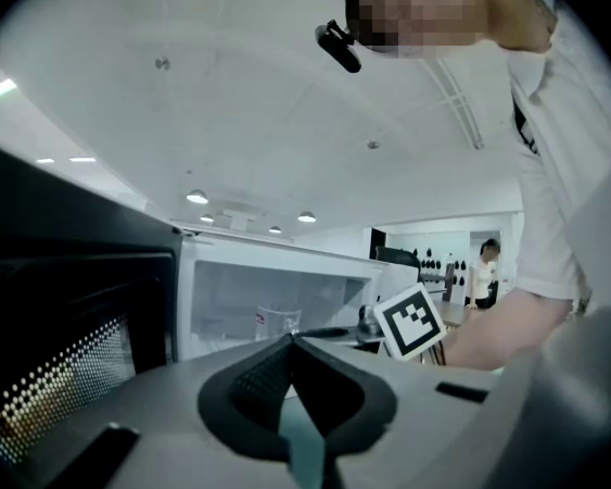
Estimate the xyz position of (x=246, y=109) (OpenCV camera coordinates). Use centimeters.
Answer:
(-106.7, -260.1, 253.5)

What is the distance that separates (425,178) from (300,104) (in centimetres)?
303.0

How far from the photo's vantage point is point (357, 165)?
13.236ft

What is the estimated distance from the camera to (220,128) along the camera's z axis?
2927 millimetres

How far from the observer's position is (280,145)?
11.770 feet

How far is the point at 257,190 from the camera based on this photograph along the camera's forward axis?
223.89 inches

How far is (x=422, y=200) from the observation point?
3.27 metres

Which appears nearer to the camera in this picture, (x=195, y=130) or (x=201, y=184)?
(x=195, y=130)

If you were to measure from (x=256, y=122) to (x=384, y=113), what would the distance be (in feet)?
8.05

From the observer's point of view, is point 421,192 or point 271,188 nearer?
point 421,192

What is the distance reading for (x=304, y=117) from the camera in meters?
2.79

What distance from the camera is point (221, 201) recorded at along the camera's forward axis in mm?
6354

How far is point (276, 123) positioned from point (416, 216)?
365.8 centimetres

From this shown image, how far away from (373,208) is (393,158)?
1.39m

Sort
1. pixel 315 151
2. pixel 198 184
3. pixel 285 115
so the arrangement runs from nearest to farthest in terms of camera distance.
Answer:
pixel 285 115, pixel 315 151, pixel 198 184

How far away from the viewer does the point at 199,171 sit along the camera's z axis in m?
4.20

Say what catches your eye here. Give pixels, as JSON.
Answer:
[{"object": "cup", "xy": [275, 323]}]

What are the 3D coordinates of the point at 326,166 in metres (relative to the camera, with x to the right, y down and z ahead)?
(0.573, -2.122, 4.269)
